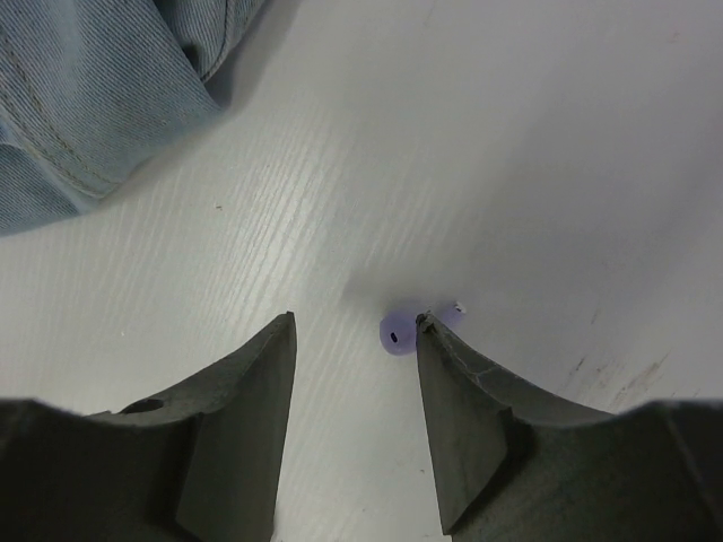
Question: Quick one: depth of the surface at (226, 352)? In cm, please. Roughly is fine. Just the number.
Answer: 19

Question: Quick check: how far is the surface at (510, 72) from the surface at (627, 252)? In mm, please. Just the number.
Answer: 71

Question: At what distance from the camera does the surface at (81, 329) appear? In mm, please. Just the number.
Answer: 210

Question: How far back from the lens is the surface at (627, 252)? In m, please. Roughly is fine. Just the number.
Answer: 0.15

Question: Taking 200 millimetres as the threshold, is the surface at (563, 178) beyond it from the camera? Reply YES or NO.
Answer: NO

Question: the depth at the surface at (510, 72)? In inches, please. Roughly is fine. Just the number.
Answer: 6

